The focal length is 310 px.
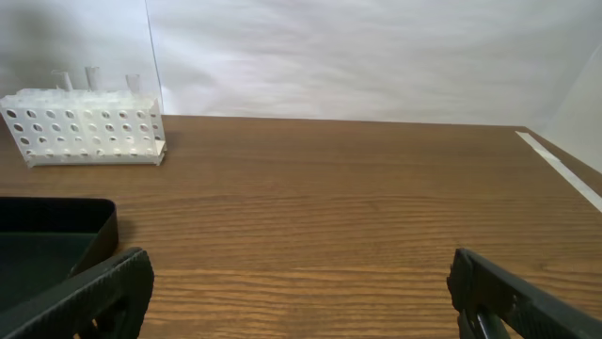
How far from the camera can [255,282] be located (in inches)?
11.53

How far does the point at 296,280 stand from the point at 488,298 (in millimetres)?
239

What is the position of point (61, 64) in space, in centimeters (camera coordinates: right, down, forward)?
(-42.8, -19.3, 54.3)

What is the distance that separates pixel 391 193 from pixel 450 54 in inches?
12.99

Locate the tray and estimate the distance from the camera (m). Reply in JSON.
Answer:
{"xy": [52, 240], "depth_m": 0.313}

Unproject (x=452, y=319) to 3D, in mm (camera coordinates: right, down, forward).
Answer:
(136, 132, 273)

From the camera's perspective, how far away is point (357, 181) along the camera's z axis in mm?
453

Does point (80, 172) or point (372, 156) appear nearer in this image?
point (80, 172)

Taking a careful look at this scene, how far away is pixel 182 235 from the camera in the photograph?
0.337 metres

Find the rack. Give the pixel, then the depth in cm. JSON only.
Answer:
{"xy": [85, 127], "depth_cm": 40.8}

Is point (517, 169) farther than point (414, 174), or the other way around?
point (517, 169)

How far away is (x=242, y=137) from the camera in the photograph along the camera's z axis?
0.545 metres

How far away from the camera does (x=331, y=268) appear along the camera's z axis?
1.027ft

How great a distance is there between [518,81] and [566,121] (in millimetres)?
147

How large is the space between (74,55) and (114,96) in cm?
20.4

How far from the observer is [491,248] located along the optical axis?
352 mm

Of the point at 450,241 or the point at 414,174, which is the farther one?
the point at 414,174

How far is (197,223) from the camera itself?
354 mm

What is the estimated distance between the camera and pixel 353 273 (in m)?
0.309
